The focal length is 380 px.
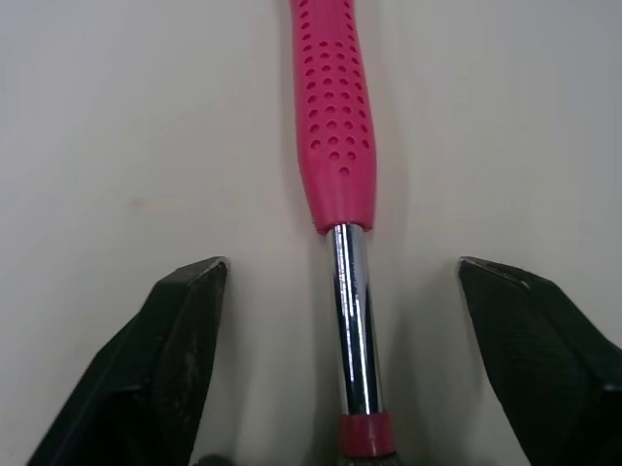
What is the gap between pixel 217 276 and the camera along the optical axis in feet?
0.31

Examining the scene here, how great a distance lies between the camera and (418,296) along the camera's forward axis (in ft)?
0.34

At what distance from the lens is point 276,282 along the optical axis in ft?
0.35

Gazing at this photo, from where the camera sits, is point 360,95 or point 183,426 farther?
point 360,95

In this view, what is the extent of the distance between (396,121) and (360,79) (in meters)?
0.02

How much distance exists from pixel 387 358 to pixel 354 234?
0.111ft

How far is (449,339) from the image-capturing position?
101mm

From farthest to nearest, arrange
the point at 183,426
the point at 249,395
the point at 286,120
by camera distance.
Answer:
the point at 286,120
the point at 249,395
the point at 183,426

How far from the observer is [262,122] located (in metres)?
0.13

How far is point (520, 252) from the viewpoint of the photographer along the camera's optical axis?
0.359 feet

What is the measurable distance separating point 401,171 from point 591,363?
0.247 feet

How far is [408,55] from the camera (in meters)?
0.14

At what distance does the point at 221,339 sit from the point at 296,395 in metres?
0.03

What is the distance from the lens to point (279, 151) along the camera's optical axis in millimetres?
122

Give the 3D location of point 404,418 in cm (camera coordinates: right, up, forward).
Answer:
(2.3, -4.5, 9.4)

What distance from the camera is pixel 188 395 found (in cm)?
7.0

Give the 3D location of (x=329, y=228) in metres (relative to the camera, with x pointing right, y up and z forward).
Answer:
(0.004, 0.002, 0.098)

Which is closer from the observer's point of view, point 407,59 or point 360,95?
point 360,95

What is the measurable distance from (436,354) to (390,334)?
13mm

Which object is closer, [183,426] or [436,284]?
[183,426]

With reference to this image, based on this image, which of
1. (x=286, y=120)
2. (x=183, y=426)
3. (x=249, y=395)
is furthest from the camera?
(x=286, y=120)

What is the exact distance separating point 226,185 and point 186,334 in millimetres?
59

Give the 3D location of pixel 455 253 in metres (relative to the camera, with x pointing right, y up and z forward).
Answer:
(0.041, -0.005, 0.110)
